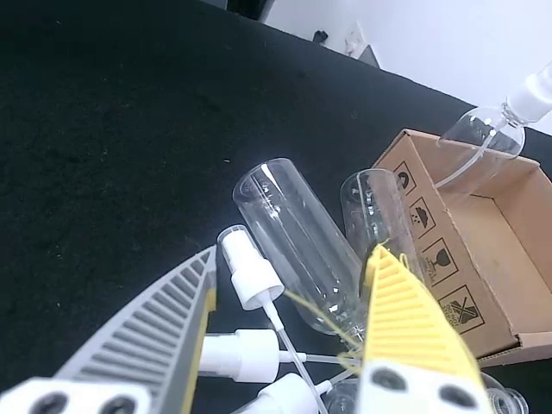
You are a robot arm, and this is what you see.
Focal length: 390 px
Operator: which one is more distant the spot at pixel <464, 82> or the spot at pixel <314, 252>
Robot: The spot at pixel <464, 82>
Operator: Compute the depth of the spot at pixel <39, 247> in camera coordinates.
Robot: 177 millimetres
Operator: camera to the spot at pixel <530, 136> distance pls
Robot: 500 millimetres
Operator: What's the range from the camera to the spot at pixel <401, 15>?
Robot: 1338 millimetres
